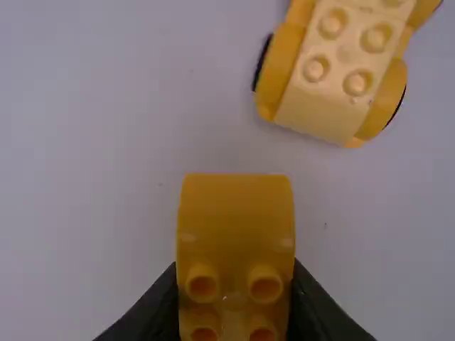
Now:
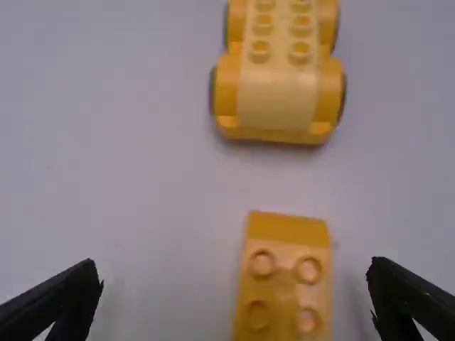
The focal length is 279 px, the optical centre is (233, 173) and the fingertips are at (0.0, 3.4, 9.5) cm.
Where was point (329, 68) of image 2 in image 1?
[391, 80]
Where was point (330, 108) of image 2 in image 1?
[374, 127]
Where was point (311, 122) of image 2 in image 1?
[350, 137]
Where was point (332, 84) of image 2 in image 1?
[387, 102]
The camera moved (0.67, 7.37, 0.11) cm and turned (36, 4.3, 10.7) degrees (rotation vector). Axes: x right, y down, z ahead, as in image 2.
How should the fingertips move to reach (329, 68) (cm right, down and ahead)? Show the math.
Same point in image 1: (391, 80)
Lens distortion: small
Without the rotation = (391, 80) rotated by (-36, -4.3, -10.7) degrees = (357, 236)
Parallax in y = 236 - 68 = 168 px
Pixels from centre = 236 - 173 = 63 px
Depth = (focal length · move down - pixels from centre · move ahead) / parallax = (279 · 7.37 - 63 · 0.11) / 168 = (2056.23 - 6.93) / 168 = 2049.3 / 168 = 12.2 cm
Right of the camera = (x - centre x) · depth / focal length = (329 - 233) · 12.2 / 279 = 4.2 cm
Down from the camera = (y - centre y) · depth / focal length = (68 - 173) · 12.2 / 279 = -4.6 cm
From the fingertips = (right, down, depth) - fingertips = (4.2, -4.6, 12.2) - (0.0, 3.4, 9.5) = (4.2, -8.0, 2.7) cm
Would the fingertips close on that exact spot? no
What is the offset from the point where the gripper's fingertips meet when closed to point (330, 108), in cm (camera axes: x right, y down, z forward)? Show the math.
Same point in image 1: (374, 127)
Lens distortion: small
Without the rotation = (374, 127) rotated by (-36, -4.3, -10.7) degrees = (363, 284)
Parallax in y = 284 - 108 = 176 px
Pixels from centre = 284 - 173 = 111 px
Depth = (focal length · move down - pixels from centre · move ahead) / parallax = (279 · 7.37 - 111 · 0.11) / 176 = (2056.23 - 12.21) / 176 = 2044.02 / 176 = 11.6 cm
Right of the camera = (x - centre x) · depth / focal length = (330 - 233) · 11.6 / 279 = 4.0 cm
Down from the camera = (y - centre y) · depth / focal length = (108 - 173) · 11.6 / 279 = -2.7 cm
From the fingertips = (right, down, depth) - fingertips = (4.0, -2.7, 11.6) - (0.0, 3.4, 9.5) = (4.0, -6.1, 2.1) cm
Would the fingertips close on that exact spot? no
